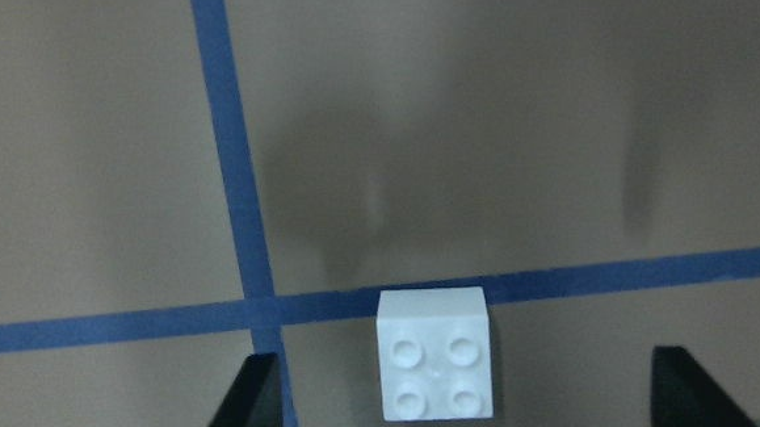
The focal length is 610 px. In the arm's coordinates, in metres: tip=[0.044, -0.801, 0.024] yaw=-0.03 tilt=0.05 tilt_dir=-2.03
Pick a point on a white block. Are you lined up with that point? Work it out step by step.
White block: at (432, 333)
Going straight down, the gripper lands at: (459, 347)
Gap right in the picture ≈ -0.007 m
Gap up in the picture ≈ 0.005 m
Picture right, in the arm's axes = (cos(yaw), sin(yaw)) = (cos(-0.03), sin(-0.03)) = (1.000, -0.030)
Picture up, in the arm's axes = (-sin(yaw), cos(yaw)) = (0.030, 1.000)
Move = gap right × picture right + gap up × picture up = -0.007 × (1.000, -0.030) + 0.005 × (0.030, 1.000) = (-0.007, 0.005) m
Target = tip + move = (0.044, -0.801) + (-0.007, 0.005) = (0.037, -0.796) m
Distance to move = √((-0.007)² + 0.005²) = 0.009 m
Lined up (within 0.02 m)? 0.009 < 0.02, so yes
